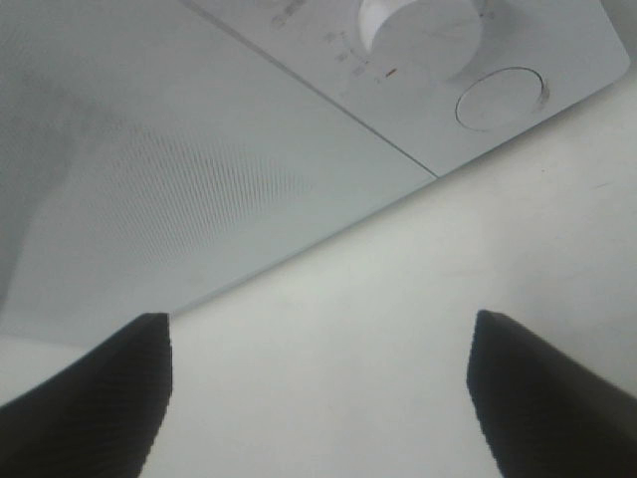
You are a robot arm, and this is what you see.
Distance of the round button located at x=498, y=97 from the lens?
196 millimetres.
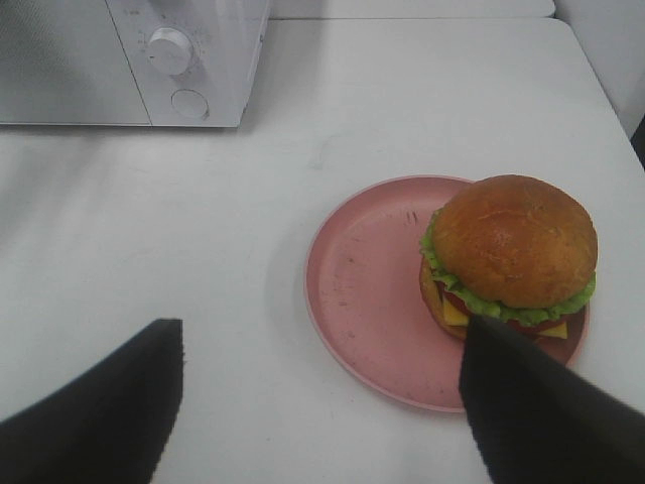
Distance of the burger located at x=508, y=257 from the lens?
310 millimetres.
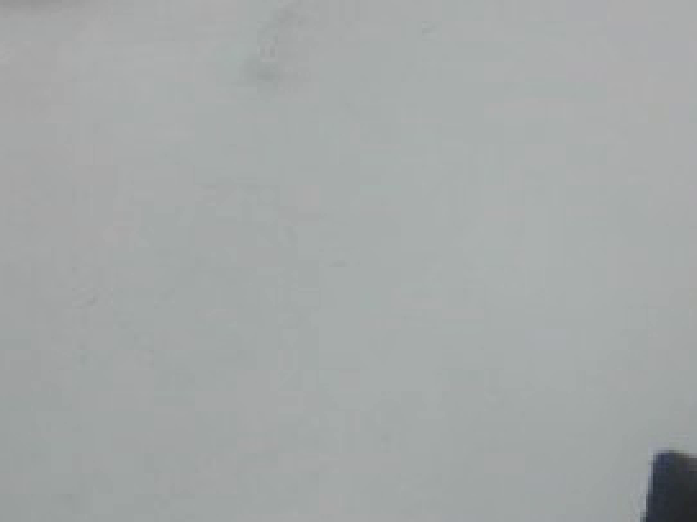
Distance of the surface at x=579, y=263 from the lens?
434 millimetres.
